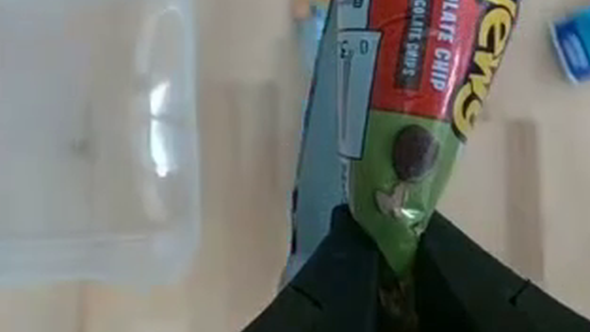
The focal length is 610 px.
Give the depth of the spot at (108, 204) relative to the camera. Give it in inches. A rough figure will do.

Around 12 inches

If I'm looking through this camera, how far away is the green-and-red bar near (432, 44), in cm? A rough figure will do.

Around 9 centimetres

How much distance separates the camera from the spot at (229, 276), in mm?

Around 297 millimetres

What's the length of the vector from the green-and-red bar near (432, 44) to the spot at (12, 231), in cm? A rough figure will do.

Around 26 centimetres

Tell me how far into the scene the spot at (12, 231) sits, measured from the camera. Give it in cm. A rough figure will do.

Around 29 centimetres

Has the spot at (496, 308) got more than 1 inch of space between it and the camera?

Yes

